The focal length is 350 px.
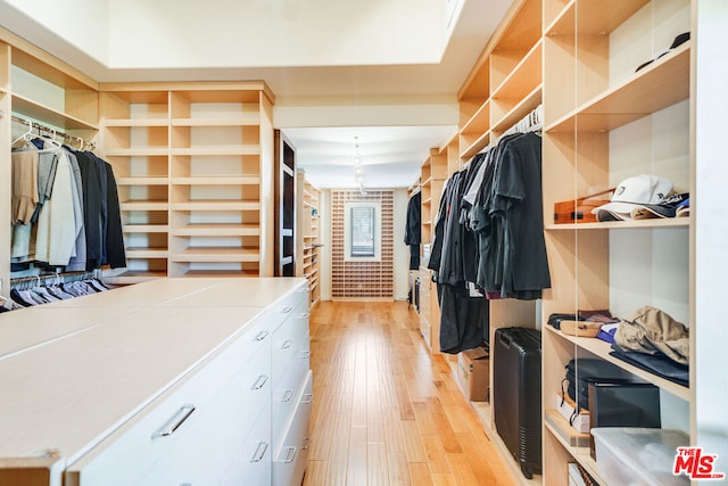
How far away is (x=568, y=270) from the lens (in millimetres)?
1515

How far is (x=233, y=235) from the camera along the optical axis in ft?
8.93

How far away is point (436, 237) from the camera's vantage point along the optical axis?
8.99 ft

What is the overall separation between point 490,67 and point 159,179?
2.48 m

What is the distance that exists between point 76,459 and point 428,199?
13.5 ft

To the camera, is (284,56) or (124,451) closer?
(124,451)

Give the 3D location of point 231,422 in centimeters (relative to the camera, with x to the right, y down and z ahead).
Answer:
(-31, 41, 81)

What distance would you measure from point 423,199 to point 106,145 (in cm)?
332

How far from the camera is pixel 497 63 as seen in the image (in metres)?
2.12

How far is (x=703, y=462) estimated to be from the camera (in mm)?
800

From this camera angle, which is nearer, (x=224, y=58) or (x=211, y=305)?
(x=211, y=305)

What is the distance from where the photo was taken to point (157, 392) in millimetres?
551

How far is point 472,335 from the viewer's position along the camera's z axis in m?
2.51

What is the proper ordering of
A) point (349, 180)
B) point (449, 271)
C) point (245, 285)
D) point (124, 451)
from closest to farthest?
point (124, 451) < point (245, 285) < point (449, 271) < point (349, 180)

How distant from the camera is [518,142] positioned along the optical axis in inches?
62.8

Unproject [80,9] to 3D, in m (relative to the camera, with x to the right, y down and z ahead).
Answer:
(-1.75, -1.44, 2.16)

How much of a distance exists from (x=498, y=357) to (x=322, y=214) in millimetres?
5303

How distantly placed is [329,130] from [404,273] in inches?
169

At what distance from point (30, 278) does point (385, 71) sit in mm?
2604

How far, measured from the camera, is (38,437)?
42 cm

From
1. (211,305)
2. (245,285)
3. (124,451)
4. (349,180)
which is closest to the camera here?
(124,451)

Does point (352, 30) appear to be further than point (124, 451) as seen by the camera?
Yes

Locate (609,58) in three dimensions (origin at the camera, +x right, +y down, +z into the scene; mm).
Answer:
(1007, -757, 1438)
